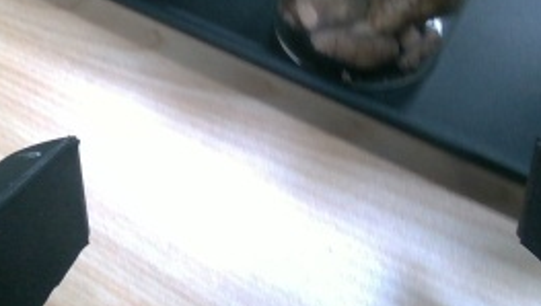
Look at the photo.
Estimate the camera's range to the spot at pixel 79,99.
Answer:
~161 mm.
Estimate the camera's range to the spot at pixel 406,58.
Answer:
~142 mm.
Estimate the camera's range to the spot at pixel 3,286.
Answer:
~63 mm.
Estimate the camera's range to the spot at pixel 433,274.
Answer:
~133 mm.
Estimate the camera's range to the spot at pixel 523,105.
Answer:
~146 mm.
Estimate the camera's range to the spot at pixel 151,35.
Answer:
~174 mm.
